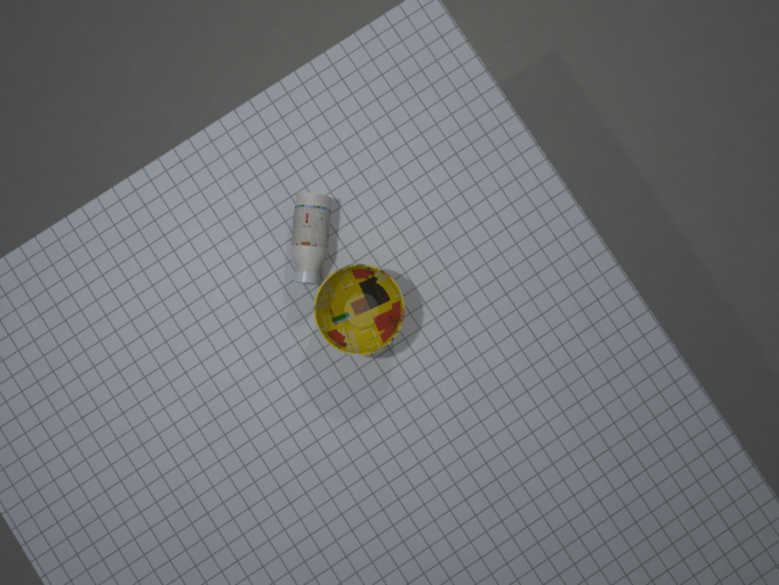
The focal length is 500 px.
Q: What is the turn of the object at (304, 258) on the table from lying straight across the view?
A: 86°
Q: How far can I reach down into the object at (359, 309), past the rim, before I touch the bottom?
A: 5 centimeters
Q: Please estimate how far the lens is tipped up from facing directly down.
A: 3°
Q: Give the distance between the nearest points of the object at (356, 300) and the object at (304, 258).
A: 1 centimeter
